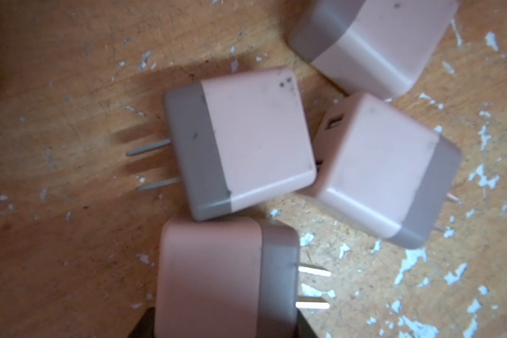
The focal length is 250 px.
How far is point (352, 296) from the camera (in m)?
0.112
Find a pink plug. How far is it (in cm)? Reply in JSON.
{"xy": [225, 290], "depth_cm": 7.8}
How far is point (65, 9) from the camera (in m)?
0.093
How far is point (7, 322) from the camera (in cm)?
9.4
